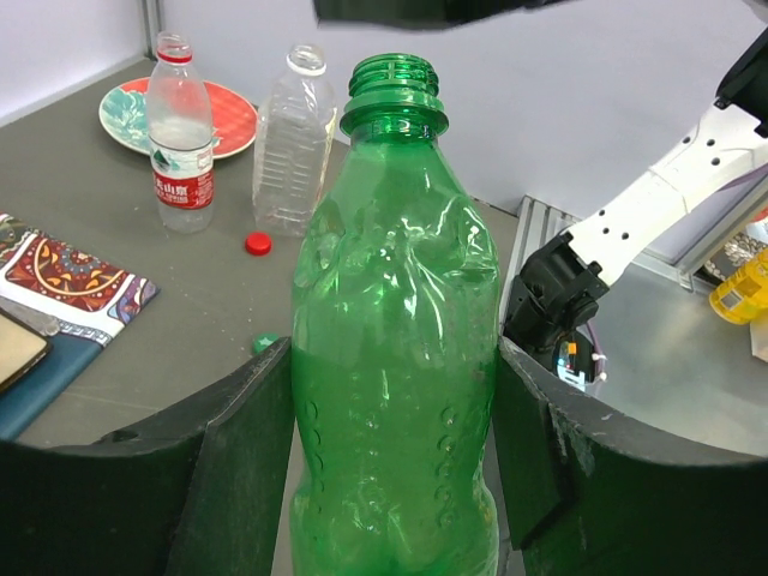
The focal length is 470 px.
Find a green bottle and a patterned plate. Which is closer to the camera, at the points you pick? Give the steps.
Green bottle: at (396, 396), depth: about 11.1 cm
Patterned plate: at (234, 119), depth: about 73.1 cm
Compare the depths: 11.1 < 73.1
Answer: green bottle
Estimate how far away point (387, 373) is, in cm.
11.1
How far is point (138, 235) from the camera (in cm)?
55.6
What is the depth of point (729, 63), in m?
0.605
